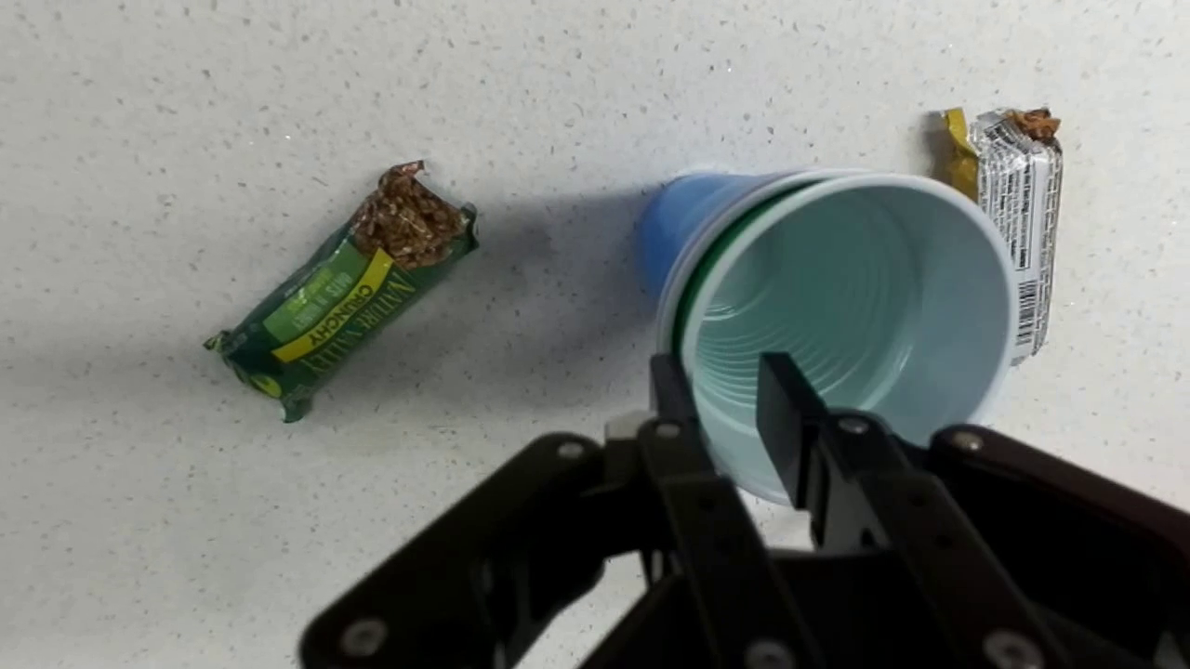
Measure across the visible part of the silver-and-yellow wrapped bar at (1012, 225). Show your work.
Real size ≈ 11.2 cm
Edges: (998, 110), (1028, 356)
Size in pixels = sqrt((1028 - 998)^2 + (356 - 110)^2) = 248 px
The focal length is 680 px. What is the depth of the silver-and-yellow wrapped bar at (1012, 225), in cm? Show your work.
Distance = focal length * real size / size in pixels = 680 * 11.2 / 248 = 30.7 cm
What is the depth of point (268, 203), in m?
0.282
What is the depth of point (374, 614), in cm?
8.5
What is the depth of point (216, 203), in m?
0.280
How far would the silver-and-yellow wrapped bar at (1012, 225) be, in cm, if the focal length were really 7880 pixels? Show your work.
Distance = focal length * real size / size in pixels = 7880 * 11.2 / 248 = 355.9 cm
